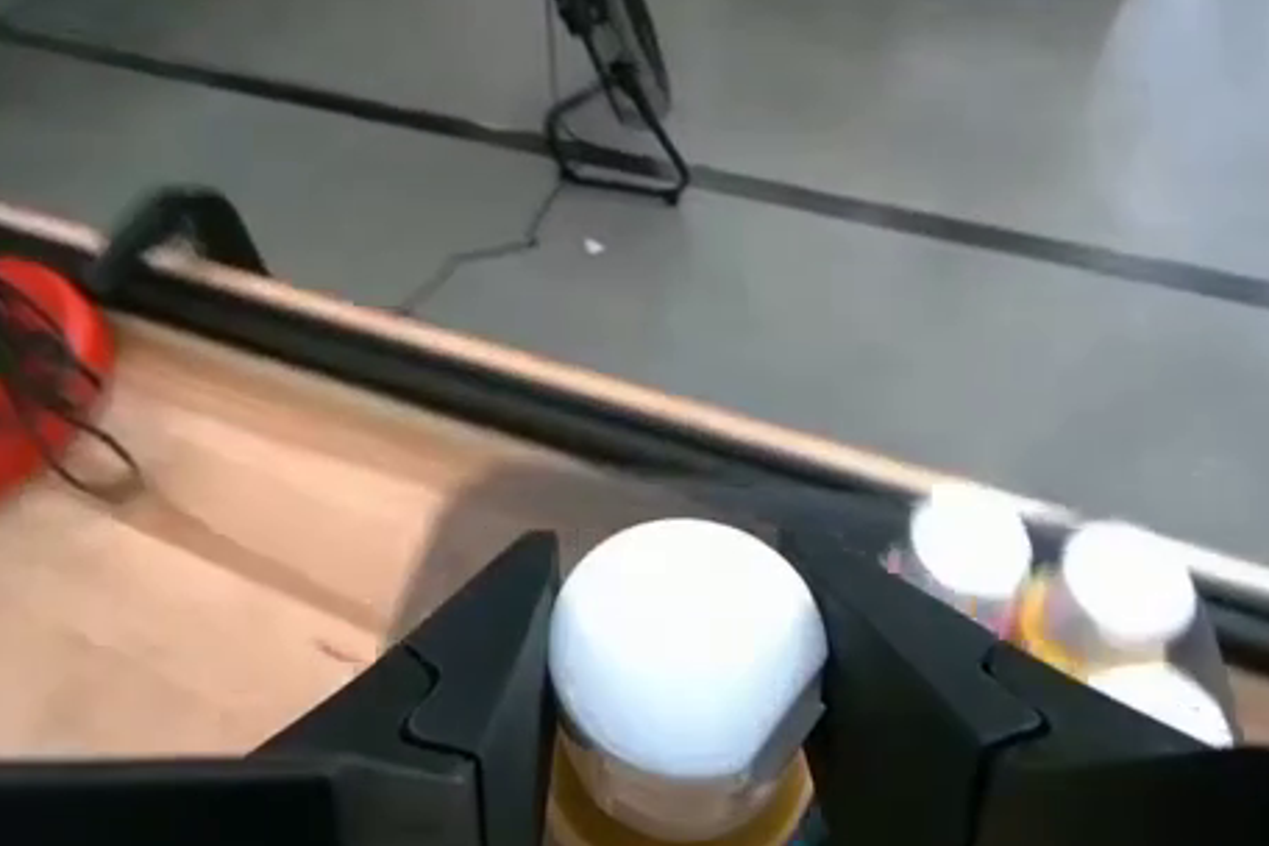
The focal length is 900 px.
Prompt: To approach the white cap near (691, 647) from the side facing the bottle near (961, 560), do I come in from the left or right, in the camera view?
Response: Right.

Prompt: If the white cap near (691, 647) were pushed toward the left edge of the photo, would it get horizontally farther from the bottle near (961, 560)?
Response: Yes.

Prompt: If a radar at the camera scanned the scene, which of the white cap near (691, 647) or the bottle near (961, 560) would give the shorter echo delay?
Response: The white cap.

